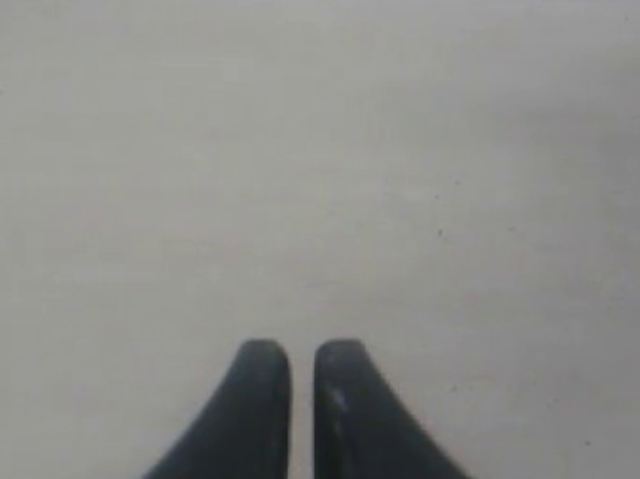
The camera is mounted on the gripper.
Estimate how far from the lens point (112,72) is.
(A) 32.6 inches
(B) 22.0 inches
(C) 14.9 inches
(B) 22.0 inches
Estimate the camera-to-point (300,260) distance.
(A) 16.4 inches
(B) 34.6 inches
(A) 16.4 inches
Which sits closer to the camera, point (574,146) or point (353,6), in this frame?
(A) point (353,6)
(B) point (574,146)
(B) point (574,146)
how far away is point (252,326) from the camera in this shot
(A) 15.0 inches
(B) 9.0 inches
(A) 15.0 inches
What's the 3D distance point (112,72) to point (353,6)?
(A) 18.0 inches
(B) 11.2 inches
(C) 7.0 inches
(C) 7.0 inches
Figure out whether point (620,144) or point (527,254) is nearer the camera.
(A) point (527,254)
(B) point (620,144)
(A) point (527,254)
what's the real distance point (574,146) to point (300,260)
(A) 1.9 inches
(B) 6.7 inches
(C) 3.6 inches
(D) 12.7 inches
(B) 6.7 inches
